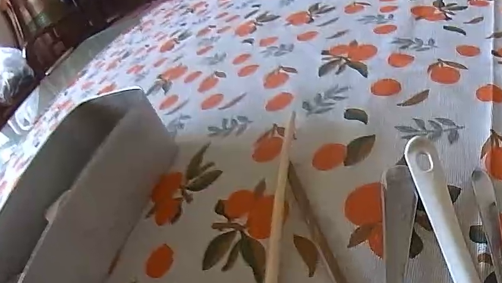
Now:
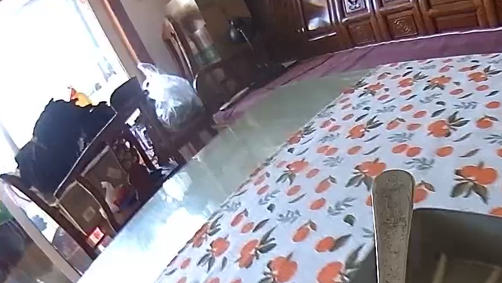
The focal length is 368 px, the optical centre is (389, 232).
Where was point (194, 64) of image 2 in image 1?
[26, 31]
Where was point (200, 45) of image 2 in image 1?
[33, 12]
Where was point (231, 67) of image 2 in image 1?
[59, 30]
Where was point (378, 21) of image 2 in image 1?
out of view
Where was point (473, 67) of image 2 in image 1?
out of view
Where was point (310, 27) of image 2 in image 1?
out of view
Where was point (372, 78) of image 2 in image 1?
[149, 16]
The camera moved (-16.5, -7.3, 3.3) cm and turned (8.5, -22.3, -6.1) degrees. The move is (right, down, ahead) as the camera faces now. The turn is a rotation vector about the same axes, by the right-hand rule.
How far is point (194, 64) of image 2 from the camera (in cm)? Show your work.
Same point in image 1: (26, 31)
Lens distortion: too large to triangulate
Depth by eye: about 160.5 cm
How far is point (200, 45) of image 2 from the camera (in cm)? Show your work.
Same point in image 1: (33, 12)
Lens distortion: too large to triangulate
Depth by eye: about 161.6 cm
